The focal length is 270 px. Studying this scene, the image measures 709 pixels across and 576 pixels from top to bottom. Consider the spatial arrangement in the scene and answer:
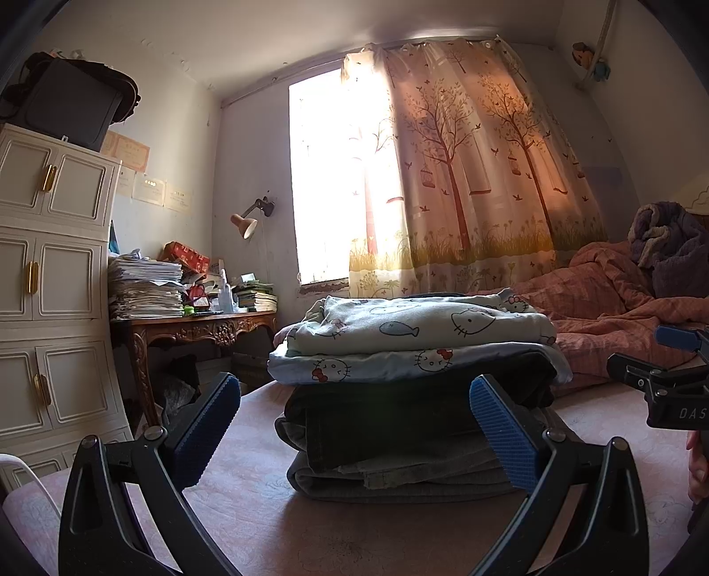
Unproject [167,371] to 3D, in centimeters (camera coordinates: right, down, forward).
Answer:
(-94.5, 38.7, 110.8)

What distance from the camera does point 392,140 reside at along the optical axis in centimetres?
125.0

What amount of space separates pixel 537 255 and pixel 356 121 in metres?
1.207

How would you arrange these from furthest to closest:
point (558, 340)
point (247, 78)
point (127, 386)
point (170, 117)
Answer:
point (247, 78) → point (170, 117) → point (127, 386) → point (558, 340)

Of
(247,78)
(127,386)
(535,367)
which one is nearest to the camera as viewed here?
(535,367)

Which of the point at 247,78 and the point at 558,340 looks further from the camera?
the point at 247,78

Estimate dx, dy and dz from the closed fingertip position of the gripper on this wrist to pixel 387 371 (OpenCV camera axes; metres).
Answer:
(0.027, 0.024, 0.077)

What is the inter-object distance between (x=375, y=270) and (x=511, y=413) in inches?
48.79

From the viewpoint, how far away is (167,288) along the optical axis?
0.863 meters

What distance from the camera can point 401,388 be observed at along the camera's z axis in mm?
202

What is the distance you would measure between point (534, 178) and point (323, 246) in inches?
48.67

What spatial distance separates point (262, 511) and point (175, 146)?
6.559ft

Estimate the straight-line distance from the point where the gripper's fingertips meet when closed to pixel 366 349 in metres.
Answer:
0.095

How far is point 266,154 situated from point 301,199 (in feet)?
1.579

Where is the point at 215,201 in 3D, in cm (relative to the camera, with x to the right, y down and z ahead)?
(-99.7, -68.2, 170.0)

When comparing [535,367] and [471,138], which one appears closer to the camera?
[535,367]

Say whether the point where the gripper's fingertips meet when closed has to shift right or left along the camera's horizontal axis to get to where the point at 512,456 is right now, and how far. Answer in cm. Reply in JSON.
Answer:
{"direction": "right", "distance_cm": 5.3}

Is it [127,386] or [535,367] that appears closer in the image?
[535,367]

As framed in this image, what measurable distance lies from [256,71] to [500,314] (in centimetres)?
241.1

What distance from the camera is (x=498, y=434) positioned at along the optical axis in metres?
0.080

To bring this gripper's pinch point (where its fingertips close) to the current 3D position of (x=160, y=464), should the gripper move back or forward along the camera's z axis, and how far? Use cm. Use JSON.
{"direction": "back", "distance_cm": 8.3}

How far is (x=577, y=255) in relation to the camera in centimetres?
86.2

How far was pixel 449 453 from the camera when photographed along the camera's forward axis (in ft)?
0.592

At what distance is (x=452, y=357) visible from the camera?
0.203 m

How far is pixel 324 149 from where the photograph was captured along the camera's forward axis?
149.3cm

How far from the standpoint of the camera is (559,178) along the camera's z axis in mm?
1075

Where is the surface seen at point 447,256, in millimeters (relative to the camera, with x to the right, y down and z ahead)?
(456, -191, 1254)
